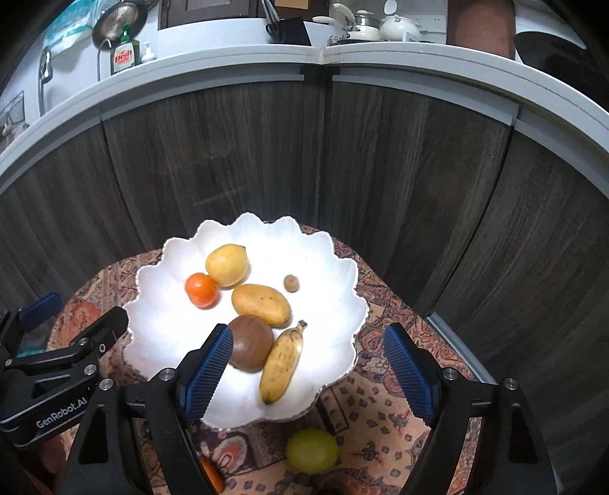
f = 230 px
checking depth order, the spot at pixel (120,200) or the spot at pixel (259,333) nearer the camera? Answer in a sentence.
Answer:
That's the spot at pixel (259,333).
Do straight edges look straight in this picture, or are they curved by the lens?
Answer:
Many of them look curved, as the wide-angle lens bends the picture.
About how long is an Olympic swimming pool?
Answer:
An Olympic swimming pool is 50 metres long.
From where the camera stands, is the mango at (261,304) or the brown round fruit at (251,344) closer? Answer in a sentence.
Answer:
I'd say the brown round fruit.
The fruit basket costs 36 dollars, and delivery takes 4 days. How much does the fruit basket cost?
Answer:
The fruit basket costs 36 dollars.
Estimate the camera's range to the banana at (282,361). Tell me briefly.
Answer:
About 21.6cm.
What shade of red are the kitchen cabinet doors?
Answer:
They're dark grey, not red.
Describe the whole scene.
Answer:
A white bowl with a wavy edge holds several fruits, including a banana, on a round table with a patterned cloth. Black gripper arms with blue pads reach in from the bottom of the view. Behind the table are dark wood-grain cabinets under a pale counter with kitchen items on it.
